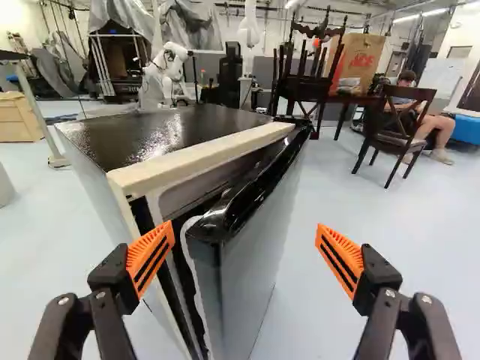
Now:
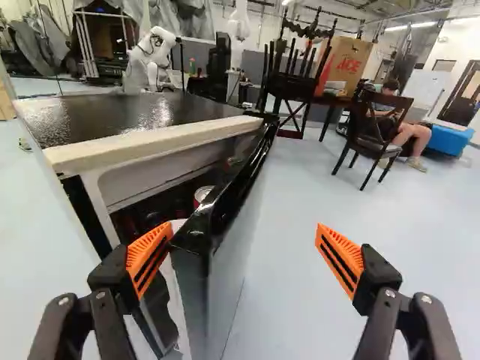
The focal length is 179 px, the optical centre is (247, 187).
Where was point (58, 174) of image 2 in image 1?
[127, 196]
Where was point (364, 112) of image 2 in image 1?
[382, 107]
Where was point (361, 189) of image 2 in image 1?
[385, 187]
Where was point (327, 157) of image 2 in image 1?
[344, 155]
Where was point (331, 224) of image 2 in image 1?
[358, 226]
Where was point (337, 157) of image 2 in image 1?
[355, 155]
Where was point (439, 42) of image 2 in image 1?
[451, 28]
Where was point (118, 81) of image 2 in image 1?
[133, 97]
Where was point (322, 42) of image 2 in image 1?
[332, 40]
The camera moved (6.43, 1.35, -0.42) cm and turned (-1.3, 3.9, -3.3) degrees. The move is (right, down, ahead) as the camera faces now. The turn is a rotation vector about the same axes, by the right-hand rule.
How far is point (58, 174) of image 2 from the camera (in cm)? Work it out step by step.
Match in image 1: (127, 196)
Lens distortion: too large to triangulate
Depth by eye ≈ 20.0 cm
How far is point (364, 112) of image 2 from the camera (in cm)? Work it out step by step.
Match in image 1: (382, 107)
Lens distortion: small
Corrected for the turn = (382, 107) rotated by (1.3, -3.9, 3.3) degrees = (369, 113)
Shift in x = 369 − 364 = 5 px, too small to triangulate
Depth by eye ≈ 176.4 cm
